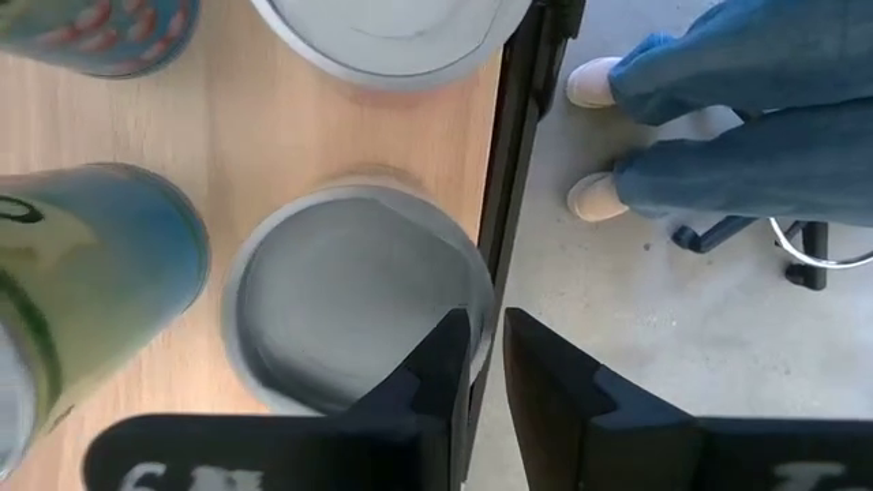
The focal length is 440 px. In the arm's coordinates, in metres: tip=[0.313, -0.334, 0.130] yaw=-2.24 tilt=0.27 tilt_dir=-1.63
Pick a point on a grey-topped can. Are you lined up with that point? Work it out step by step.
Grey-topped can: pixel (352, 295)
Going straight down, the gripper lands at: (453, 294)
Offset right in the picture: about -0.031 m
Offset up in the picture: about 0.000 m
Picture right, in the arm's axes = (cos(yaw), sin(yaw)) = (cos(-2.24), sin(-2.24)) = (-0.620, -0.784)
Picture up, in the arm's axes = (-sin(yaw), cos(yaw)) = (0.784, -0.620)
Move = offset right * picture right + offset up * picture up = -0.031 * (-0.620, -0.784) + 0.000 * (0.784, -0.620) = (0.019, 0.024) m
New position = tip + move = (0.313, -0.334) + (0.019, 0.024) = (0.332, -0.310) m
Length of the move = sqrt(0.019^2 + 0.024^2) = 0.031 m
Lined up (within 0.02 m)? 0.031 >= 0.02, so no
